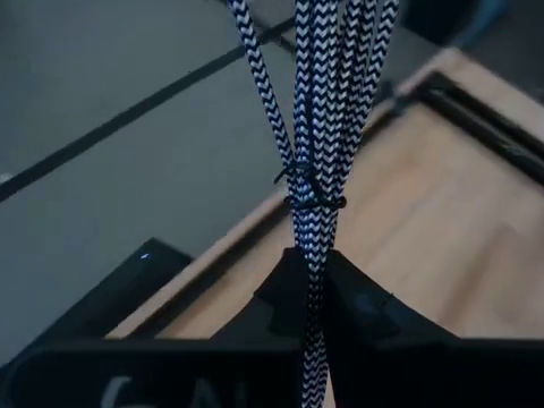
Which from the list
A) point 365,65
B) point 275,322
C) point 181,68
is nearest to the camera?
point 275,322

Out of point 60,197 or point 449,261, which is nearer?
point 449,261

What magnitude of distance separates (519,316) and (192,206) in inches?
47.27

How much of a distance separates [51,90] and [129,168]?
1.941 ft

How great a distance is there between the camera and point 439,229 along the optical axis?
1.838ft

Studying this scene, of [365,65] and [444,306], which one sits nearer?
[365,65]

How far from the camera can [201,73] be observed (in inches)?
72.73

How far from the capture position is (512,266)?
1.767 ft

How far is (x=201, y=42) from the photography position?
1955mm

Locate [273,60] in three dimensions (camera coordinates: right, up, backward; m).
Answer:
(0.011, 0.770, -1.976)

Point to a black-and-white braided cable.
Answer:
[309,135]

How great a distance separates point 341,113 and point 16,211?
1.661 meters

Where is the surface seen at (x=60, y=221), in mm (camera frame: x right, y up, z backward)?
(-807, -68, -1419)

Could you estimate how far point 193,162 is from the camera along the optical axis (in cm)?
158.8

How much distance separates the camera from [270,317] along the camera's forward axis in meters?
0.066

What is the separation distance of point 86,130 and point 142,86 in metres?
0.342

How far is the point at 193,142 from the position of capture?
164.1 centimetres

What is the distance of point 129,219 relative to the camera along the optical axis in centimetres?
144.1
